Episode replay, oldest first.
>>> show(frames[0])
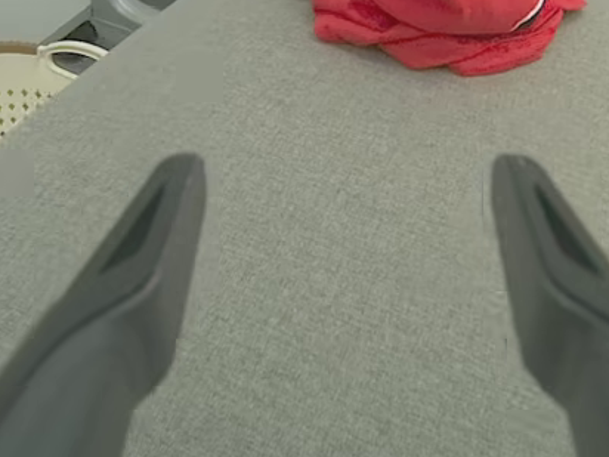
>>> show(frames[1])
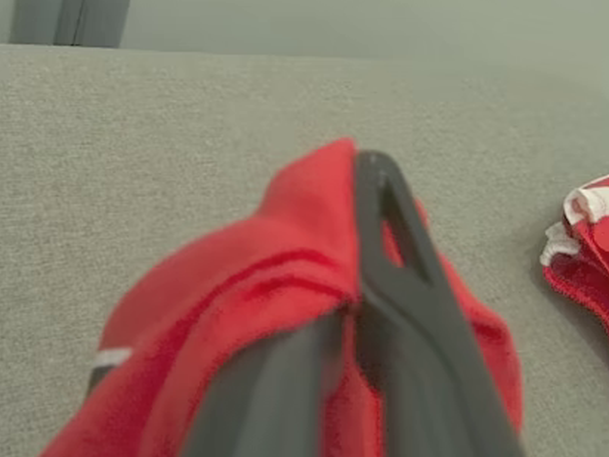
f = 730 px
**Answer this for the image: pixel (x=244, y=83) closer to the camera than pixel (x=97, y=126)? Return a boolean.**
false

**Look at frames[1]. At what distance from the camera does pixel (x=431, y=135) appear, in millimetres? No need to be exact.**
494

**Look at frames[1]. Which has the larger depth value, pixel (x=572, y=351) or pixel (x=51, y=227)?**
pixel (x=572, y=351)

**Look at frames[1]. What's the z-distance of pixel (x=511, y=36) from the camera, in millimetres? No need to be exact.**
1018

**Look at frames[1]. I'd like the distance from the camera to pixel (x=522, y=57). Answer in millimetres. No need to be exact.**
1066

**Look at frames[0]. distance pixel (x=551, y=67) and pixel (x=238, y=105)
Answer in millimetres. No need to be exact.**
181

